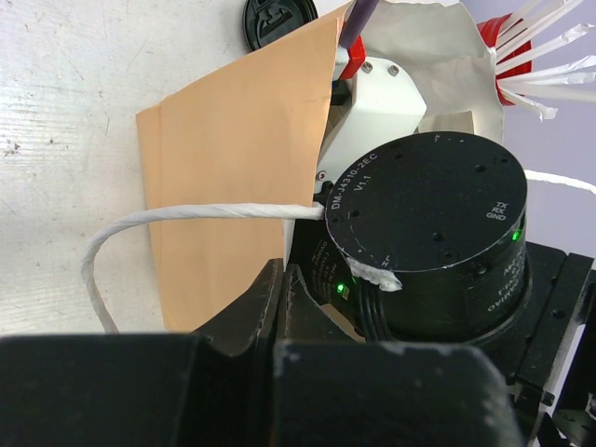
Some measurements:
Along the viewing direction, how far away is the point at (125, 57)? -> 31.8 centimeters
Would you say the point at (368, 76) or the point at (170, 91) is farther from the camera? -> the point at (170, 91)
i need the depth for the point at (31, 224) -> 29.0 centimeters
